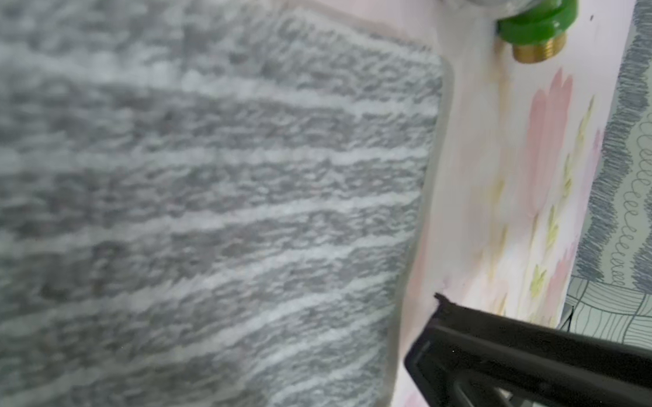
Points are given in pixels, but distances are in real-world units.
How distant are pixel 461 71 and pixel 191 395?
0.531 ft

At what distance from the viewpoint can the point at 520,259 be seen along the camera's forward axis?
0.328 metres

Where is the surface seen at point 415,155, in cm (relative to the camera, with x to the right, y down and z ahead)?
(2.8, -1.4, 14.0)

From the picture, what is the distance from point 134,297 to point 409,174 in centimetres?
9.8

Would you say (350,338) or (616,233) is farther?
(616,233)

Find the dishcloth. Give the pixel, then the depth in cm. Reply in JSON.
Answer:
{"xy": [119, 220], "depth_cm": 6.1}

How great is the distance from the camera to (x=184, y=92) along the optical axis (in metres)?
0.067

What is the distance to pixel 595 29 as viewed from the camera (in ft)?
1.237

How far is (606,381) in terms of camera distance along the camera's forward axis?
10.9 cm

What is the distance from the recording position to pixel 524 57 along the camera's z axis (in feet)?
0.686

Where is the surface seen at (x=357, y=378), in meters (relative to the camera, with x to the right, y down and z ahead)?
(0.011, 0.060, 0.142)

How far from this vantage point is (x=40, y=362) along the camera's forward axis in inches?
2.12

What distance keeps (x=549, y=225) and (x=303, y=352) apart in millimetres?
341

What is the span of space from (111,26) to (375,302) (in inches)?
4.49

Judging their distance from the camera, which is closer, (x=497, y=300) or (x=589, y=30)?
(x=497, y=300)

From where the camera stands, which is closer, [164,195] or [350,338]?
[164,195]

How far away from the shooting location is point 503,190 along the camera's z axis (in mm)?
265

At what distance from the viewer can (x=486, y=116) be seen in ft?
0.715
